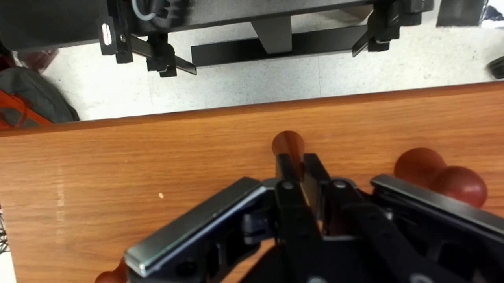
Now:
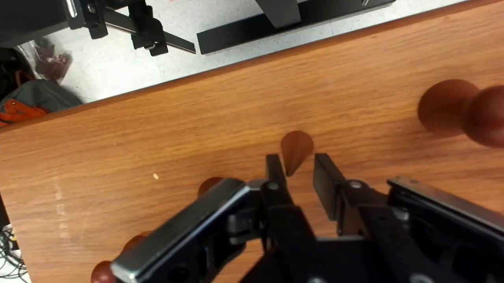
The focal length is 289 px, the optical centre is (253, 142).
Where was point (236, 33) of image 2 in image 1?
[230, 52]
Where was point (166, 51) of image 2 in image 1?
[175, 74]
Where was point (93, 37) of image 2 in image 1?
[118, 61]
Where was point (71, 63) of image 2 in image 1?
[56, 55]
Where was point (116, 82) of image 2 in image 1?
[102, 81]
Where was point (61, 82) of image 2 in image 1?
[43, 72]
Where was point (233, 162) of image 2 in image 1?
hidden
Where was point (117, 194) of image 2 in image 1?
[121, 207]
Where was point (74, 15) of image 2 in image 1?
[107, 43]
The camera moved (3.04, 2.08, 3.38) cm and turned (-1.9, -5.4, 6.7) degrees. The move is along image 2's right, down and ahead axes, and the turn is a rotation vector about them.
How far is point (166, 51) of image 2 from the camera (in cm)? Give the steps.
In image 1: (175, 74)
Lens distortion: small
Without the rotation = (175, 74) rotated by (1.9, 5.4, -6.7) degrees = (195, 73)
Disparity in x = 195 − 166 = 29 px
Pixels from centre = 195 − 253 = -58 px
Depth = (focal length × move right − pixels from centre × move ahead) ÷ disparity = (289 × 3.04 − (-58) × 3.38) ÷ 29 = (878.56 − (-196.04)) ÷ 29 = 1074.6 ÷ 29 = 37.1 cm
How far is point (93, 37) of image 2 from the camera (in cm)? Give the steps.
In image 1: (118, 61)
Lens distortion: small
Without the rotation = (118, 61) rotated by (1.9, 5.4, -6.7) degrees = (140, 68)
Disparity in x = 140 − 93 = 47 px
Pixels from centre = 140 − 253 = -113 px
Depth = (focal length × move right − pixels from centre × move ahead) ÷ disparity = (289 × 3.04 − (-113) × 3.38) ÷ 47 = (878.56 − (-381.94)) ÷ 47 = 1260.5 ÷ 47 = 26.8 cm
